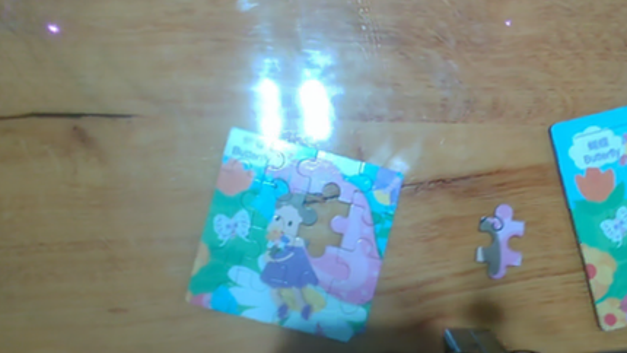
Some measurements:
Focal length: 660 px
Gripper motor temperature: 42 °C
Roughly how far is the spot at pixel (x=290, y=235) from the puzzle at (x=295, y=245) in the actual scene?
About 0.7 centimeters.
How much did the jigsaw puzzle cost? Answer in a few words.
Can't tell from the photo.
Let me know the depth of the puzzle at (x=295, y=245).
About 44.3 centimeters.
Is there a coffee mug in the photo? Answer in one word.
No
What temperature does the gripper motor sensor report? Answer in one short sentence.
The gripper motor temperature is 42 °C.
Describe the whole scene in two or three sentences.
A colorful, nearly finished jigsaw puzzle lies on a wooden surface, with one loose piece to its right. Part of a matching picture card or board shows at the right edge, and bright reflections shine on the wood above the puzzle. A dark object pokes in at the bottom edge.
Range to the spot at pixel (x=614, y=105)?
About 45.4 centimeters.
